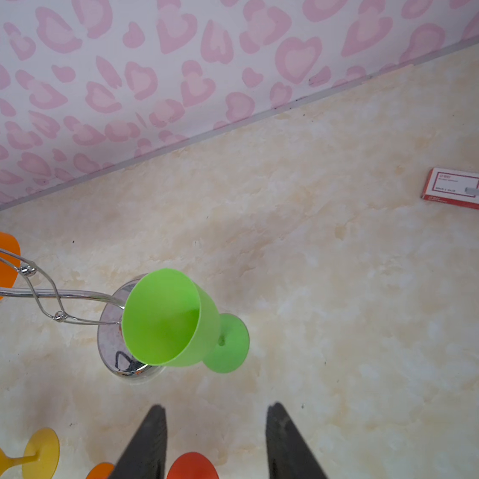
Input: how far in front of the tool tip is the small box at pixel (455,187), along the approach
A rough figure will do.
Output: Something like 28 centimetres.
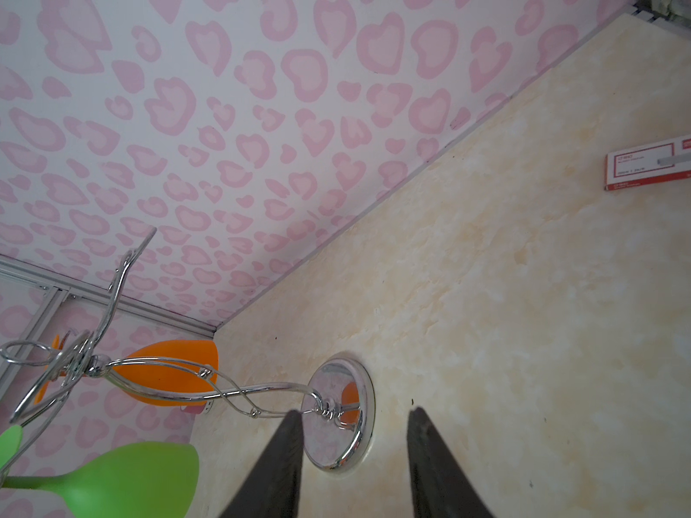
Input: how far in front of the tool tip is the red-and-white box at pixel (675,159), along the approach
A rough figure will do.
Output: Something like 22 centimetres.
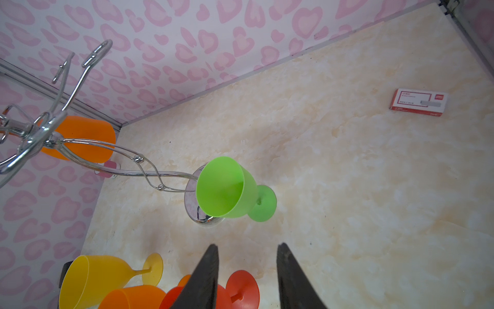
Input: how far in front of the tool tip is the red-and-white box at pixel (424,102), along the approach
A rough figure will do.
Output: Something like 25 centimetres.
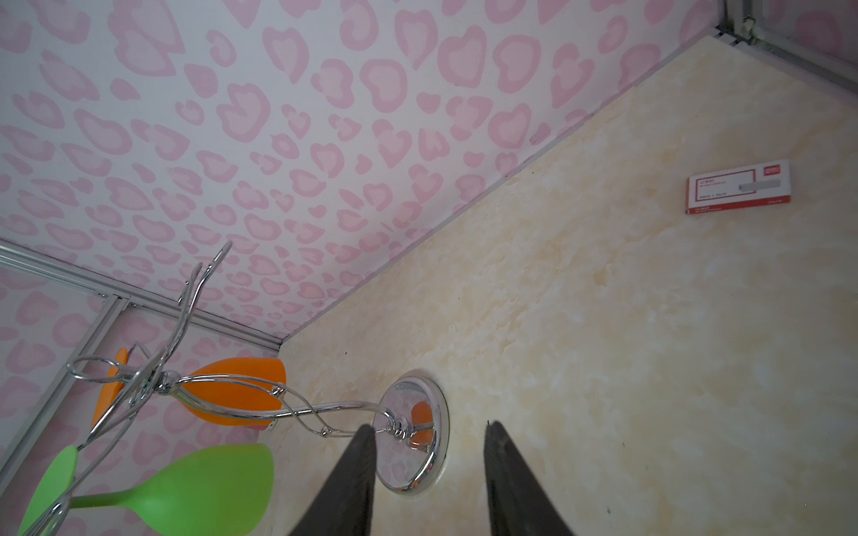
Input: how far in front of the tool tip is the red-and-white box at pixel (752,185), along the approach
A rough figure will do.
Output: Something like 22 centimetres.
